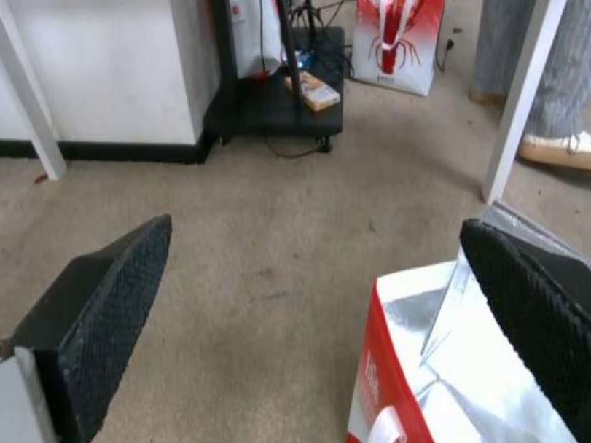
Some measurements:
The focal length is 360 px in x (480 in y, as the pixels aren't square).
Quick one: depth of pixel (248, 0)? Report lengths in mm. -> around 990 millimetres
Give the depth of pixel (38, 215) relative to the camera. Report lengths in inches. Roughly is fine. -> around 35 inches
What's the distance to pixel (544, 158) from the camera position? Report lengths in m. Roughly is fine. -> around 0.95 metres
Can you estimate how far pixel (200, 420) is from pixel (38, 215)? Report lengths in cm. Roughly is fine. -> around 67 centimetres
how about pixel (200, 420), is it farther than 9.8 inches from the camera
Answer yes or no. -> yes
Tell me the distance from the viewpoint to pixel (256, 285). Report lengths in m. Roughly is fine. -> around 0.73 metres
